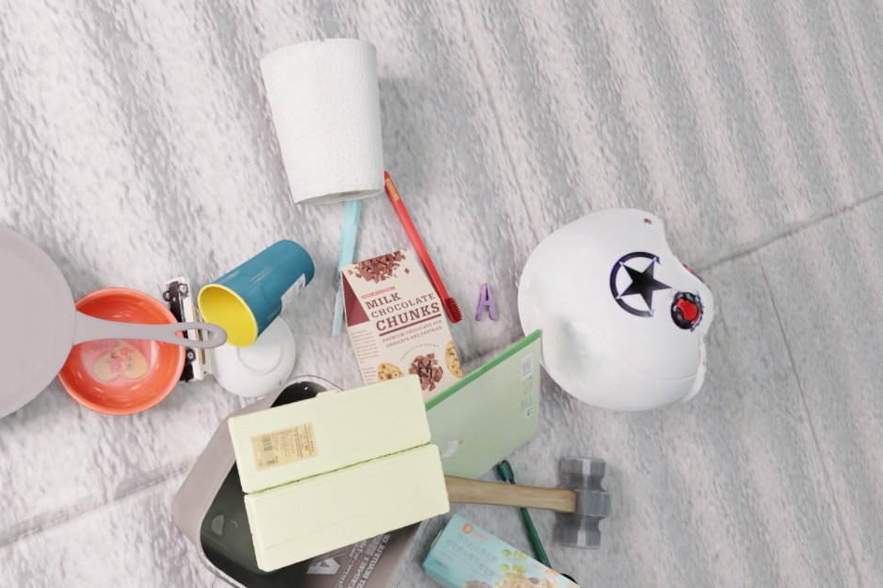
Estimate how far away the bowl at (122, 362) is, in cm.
87.8
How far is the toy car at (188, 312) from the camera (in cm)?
92.0
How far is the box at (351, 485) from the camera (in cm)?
75.5
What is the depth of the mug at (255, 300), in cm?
93.2
